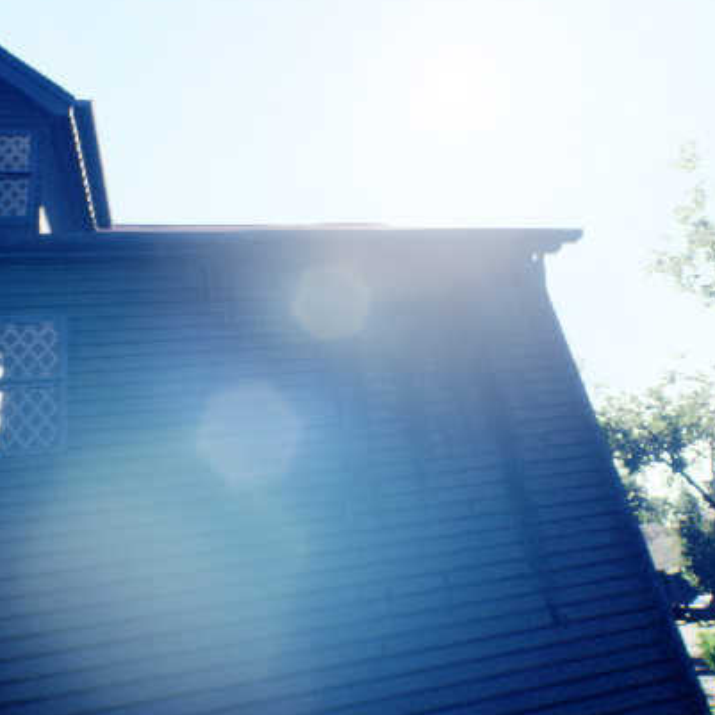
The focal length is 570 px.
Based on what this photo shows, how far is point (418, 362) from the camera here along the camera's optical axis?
7040 millimetres

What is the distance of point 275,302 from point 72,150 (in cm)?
361

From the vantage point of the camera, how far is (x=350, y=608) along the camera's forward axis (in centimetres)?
557

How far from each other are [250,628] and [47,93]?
685 cm

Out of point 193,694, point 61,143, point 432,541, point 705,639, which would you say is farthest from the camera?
point 705,639

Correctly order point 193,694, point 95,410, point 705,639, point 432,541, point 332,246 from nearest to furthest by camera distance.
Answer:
point 193,694, point 95,410, point 432,541, point 332,246, point 705,639

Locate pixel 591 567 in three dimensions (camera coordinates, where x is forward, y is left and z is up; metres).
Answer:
(6.48, -2.48, -2.28)

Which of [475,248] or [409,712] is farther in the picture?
[475,248]

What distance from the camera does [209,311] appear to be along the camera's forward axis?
657cm

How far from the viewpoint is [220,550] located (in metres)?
5.46

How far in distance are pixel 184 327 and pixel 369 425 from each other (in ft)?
7.87

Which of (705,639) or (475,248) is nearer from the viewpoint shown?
(475,248)

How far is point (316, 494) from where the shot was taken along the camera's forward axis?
5972mm

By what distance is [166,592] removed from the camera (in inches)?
203

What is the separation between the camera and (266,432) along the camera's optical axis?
6115 mm

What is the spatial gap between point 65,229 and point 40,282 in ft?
8.95

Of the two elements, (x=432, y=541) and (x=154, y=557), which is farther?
(x=432, y=541)

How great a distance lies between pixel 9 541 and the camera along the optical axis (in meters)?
4.96

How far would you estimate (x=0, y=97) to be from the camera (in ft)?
24.2

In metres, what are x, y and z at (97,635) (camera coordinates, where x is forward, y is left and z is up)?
(4.85, 2.33, -2.48)

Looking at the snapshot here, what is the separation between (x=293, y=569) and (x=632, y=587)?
3706mm

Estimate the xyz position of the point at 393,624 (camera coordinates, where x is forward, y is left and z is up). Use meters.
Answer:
(5.62, -0.32, -2.61)

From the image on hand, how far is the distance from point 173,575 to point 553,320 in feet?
18.2
